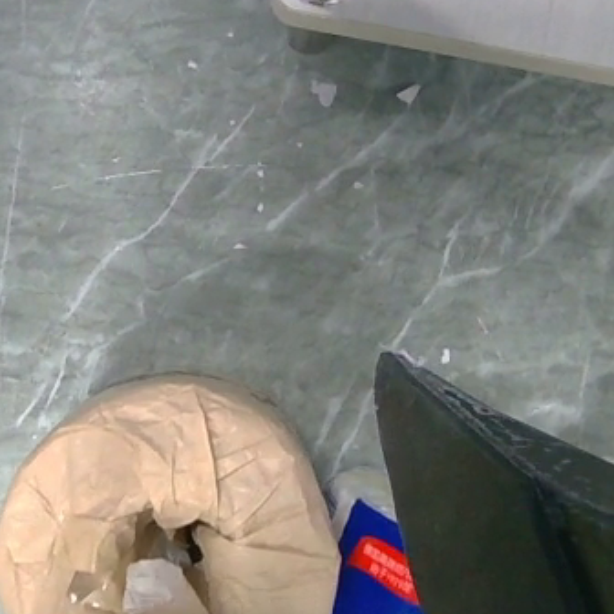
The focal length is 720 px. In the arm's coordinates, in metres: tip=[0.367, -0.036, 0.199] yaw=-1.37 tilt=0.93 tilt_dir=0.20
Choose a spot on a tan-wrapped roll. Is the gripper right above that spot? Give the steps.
Tan-wrapped roll: pixel (172, 454)
Where the gripper would land: (219, 343)
Error right in the image ≈ -0.013 m
Error up in the image ≈ -0.029 m
Image right, in the arm's axes = (cos(yaw), sin(yaw)) = (cos(-1.37), sin(-1.37)) = (0.199, -0.980)
Image up, in the arm's axes = (-sin(yaw), cos(yaw)) = (0.980, 0.199)
Move = error right × image right + error up × image up = -0.013 × (0.199, -0.980) + (-0.029) × (0.980, 0.199) = (-0.031, 0.007) m
Target = tip + move = (0.367, -0.036) + (-0.031, 0.007) = (0.336, -0.029) m
Distance to move = √((-0.031)² + 0.007²) = 0.032 m
Lined up (within 0.02 m)? 0.032 ≥ 0.02, so no
